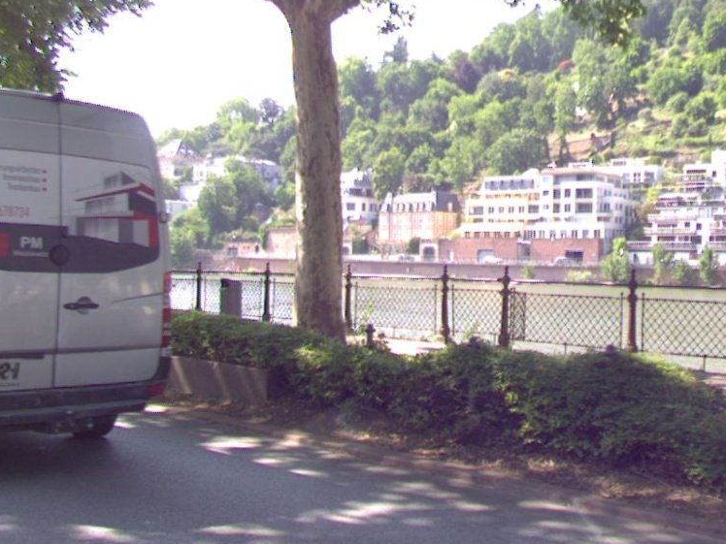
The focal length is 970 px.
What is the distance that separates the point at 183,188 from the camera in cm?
694

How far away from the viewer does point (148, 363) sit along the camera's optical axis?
21.9ft

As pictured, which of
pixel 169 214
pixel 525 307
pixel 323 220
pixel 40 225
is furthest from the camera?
pixel 525 307

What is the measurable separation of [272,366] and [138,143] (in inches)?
134

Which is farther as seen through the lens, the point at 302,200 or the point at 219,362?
the point at 302,200

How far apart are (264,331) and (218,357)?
2804mm

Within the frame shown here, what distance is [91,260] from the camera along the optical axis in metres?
6.43

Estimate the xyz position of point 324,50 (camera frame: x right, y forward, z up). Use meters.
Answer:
(-0.47, 12.29, 2.72)

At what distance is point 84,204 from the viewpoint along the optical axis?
21.0 feet

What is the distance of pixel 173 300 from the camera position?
6802mm

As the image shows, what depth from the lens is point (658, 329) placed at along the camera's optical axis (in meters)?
12.5

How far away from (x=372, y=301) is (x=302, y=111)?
19.7ft

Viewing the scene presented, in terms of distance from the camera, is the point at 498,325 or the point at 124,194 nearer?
the point at 124,194

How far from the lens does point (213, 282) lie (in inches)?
278

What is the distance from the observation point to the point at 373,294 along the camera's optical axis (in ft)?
57.6

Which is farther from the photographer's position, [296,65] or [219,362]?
[296,65]

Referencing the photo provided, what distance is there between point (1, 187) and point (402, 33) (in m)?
14.9

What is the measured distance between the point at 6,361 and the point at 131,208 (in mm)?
1231

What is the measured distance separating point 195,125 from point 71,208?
3.71 feet

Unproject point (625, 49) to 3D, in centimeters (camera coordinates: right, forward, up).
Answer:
(514, 1834, 424)

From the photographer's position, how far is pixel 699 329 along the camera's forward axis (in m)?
12.1

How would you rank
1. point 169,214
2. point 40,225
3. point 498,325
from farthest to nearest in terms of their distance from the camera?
point 498,325
point 169,214
point 40,225

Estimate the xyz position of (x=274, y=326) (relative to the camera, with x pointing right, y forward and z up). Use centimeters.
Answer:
(-89, 1019, -54)
